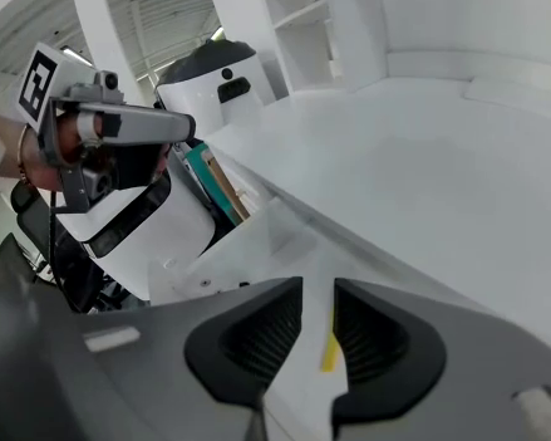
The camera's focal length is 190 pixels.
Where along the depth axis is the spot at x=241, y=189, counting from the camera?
50.5 cm

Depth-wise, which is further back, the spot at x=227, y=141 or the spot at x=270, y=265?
The spot at x=227, y=141

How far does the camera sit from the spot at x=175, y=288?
26.1 cm

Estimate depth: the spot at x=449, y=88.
25.3 cm

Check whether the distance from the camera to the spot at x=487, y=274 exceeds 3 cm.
Yep

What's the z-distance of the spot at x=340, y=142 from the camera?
24.5 cm

